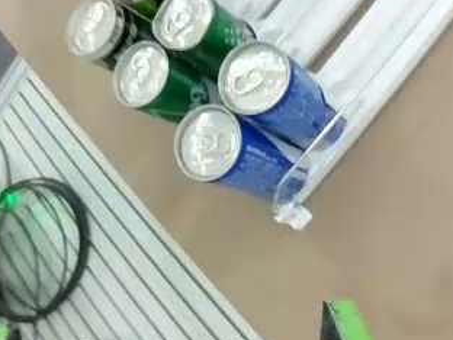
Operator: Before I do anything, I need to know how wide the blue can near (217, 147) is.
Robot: about 4.6 cm
